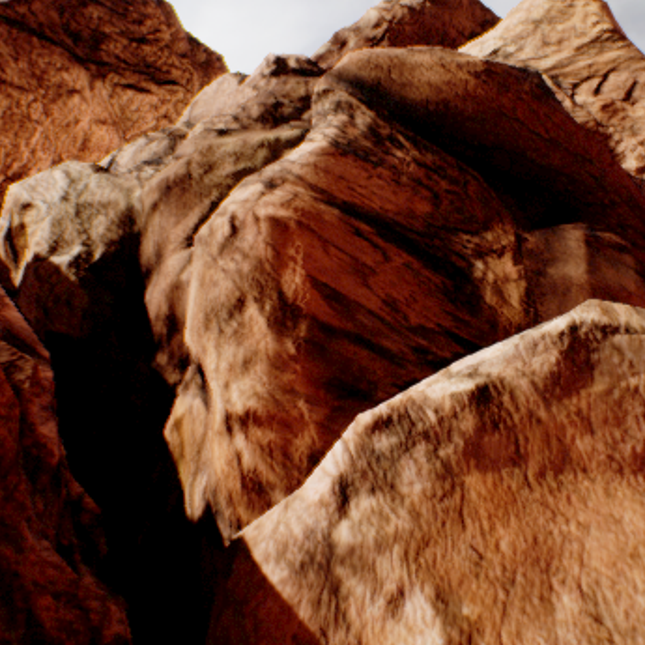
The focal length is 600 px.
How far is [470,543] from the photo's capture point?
4163 millimetres

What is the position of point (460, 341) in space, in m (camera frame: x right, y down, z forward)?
(1.91, 0.25, 7.95)

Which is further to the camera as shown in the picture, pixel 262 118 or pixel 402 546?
pixel 262 118

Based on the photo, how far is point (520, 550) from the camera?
161 inches

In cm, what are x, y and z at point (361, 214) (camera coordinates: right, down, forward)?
(63, -162, 882)

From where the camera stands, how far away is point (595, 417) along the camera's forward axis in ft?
13.8

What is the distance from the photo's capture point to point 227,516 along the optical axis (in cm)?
704

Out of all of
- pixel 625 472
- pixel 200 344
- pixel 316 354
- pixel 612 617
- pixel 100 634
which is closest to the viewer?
pixel 612 617

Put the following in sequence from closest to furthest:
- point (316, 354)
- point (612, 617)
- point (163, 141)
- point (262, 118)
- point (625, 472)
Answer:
point (612, 617) < point (625, 472) < point (316, 354) < point (262, 118) < point (163, 141)

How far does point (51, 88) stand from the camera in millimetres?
30266

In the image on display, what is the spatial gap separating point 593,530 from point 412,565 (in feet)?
4.29

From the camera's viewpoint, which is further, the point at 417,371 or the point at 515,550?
the point at 417,371

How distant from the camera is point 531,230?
9415 mm

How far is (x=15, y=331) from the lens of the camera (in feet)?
26.1

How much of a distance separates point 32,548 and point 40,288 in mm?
7214

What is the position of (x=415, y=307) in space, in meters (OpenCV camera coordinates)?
(1.31, -0.21, 8.03)

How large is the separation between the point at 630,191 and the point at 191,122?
37.0 feet

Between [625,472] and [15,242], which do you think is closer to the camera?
[625,472]

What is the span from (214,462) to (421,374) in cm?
267

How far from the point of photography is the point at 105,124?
32.0 metres

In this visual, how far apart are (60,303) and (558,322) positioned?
9650mm

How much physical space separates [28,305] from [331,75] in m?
6.93

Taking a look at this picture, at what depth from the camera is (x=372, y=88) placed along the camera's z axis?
10581mm
